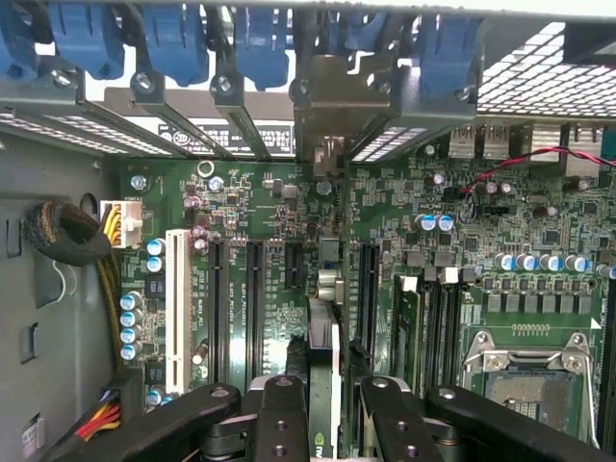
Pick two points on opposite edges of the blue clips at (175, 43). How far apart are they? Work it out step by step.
True span: about 1.2 cm
Endpoints: (148, 49), (203, 38)
Span in the image = sqrt((203 - 148)^2 + (49 - 38)^2) = 56 px
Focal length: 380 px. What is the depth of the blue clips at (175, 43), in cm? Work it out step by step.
Depth = focal length * true span / span in the image = 380 * 1.2 / 56 = 8.1 cm
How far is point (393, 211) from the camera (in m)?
0.208
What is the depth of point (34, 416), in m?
0.153
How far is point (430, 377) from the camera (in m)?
0.214
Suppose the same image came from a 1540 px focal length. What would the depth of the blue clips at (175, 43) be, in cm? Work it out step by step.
Depth = focal length * true span / span in the image = 1540 * 1.2 / 56 = 33.0 cm
